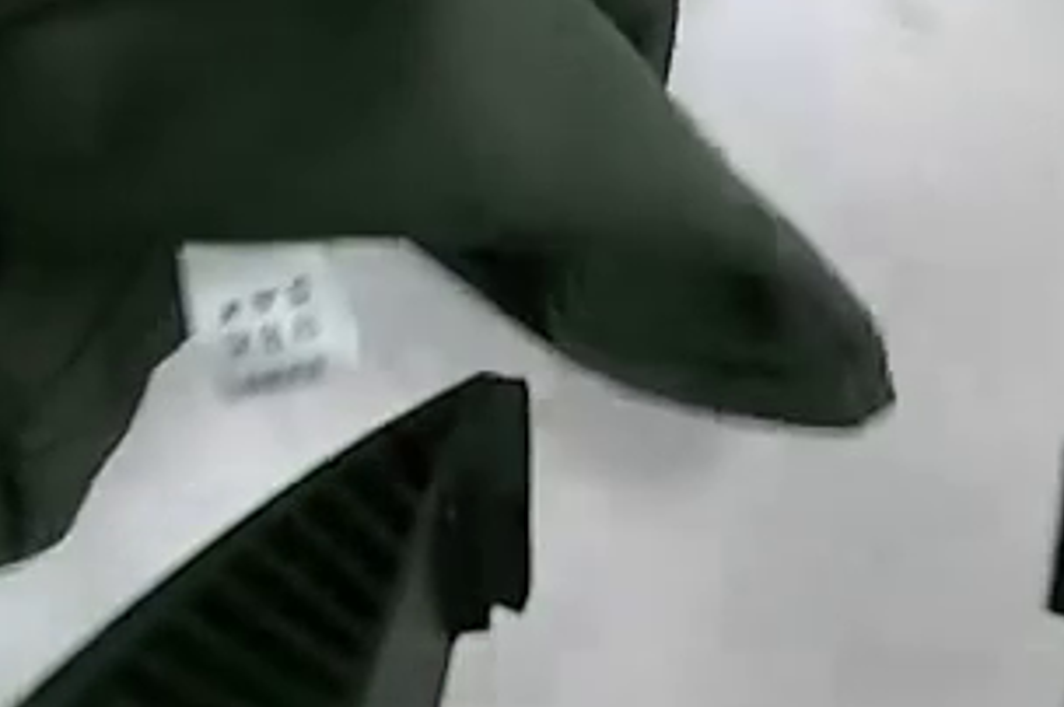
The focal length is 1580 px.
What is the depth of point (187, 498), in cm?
19.9
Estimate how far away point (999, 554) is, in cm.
21.6
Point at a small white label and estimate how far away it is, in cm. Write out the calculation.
Location: (271, 309)
Edges: (191, 325), (342, 293)
Size in pixels = √((342 − 191)² + (325 − 293)²) = 154 px
Actual size ≈ 1.9 cm
Distance from the camera = focal length × actual size / size in pixels = 1580 × 1.9 / 154 = 19.5 cm
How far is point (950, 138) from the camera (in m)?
0.21
